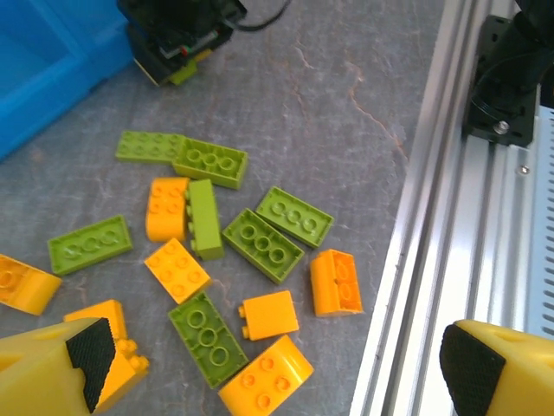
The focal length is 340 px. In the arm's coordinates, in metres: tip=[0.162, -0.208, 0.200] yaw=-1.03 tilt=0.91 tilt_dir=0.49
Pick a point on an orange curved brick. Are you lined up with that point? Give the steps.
Orange curved brick: pixel (264, 377)
Spot straight below the gripper: (267, 360)
Error right in the image: about -0.002 m
Error up in the image: about -0.011 m
Image right, in the arm's axes = (cos(yaw), sin(yaw)) = (cos(-1.03), sin(-1.03)) = (0.515, -0.857)
Image up, in the arm's axes = (-sin(yaw), cos(yaw)) = (0.857, 0.515)
Move = error right * image right + error up * image up = -0.002 * (0.515, -0.857) + (-0.011) * (0.857, 0.515) = (-0.010, -0.004) m
Target = tip + move = (0.162, -0.208) + (-0.010, -0.004) = (0.152, -0.212) m
Distance to move = sqrt((-0.010)^2 + (-0.004)^2) = 0.011 m
Lined up (within 0.02 m)? 0.011 < 0.02, so yes
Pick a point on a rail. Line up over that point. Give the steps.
Rail: pixel (450, 217)
Spot straight below the gripper: (267, 360)
Error right in the image: about 0.178 m
Error up in the image: about 0.125 m
Image right, in the arm's axes = (cos(yaw), sin(yaw)) = (cos(-1.03), sin(-1.03)) = (0.515, -0.857)
Image up, in the arm's axes = (-sin(yaw), cos(yaw)) = (0.857, 0.515)
Move = error right * image right + error up * image up = 0.178 * (0.515, -0.857) + 0.125 * (0.857, 0.515) = (0.199, -0.088) m
Target = tip + move = (0.162, -0.208) + (0.199, -0.088) = (0.361, -0.296) m
Distance to move = sqrt(0.199^2 + (-0.088)^2) = 0.218 m
Lined up to begin with (within 0.02 m)? 0.218 >= 0.02, so no
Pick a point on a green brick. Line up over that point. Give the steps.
Green brick: pixel (209, 336)
Spot straight below the gripper: (267, 360)
Error right in the image: about -0.044 m
Error up in the image: about 0.018 m
Image right, in the arm's axes = (cos(yaw), sin(yaw)) = (cos(-1.03), sin(-1.03)) = (0.515, -0.857)
Image up, in the arm's axes = (-sin(yaw), cos(yaw)) = (0.857, 0.515)
Move = error right * image right + error up * image up = -0.044 * (0.515, -0.857) + 0.018 * (0.857, 0.515) = (-0.007, 0.047) m
Target = tip + move = (0.162, -0.208) + (-0.007, 0.047) = (0.155, -0.161) m
Distance to move = sqrt((-0.007)^2 + 0.047^2) = 0.048 m
Lined up to begin with (within 0.02 m)? 0.048 >= 0.02, so no
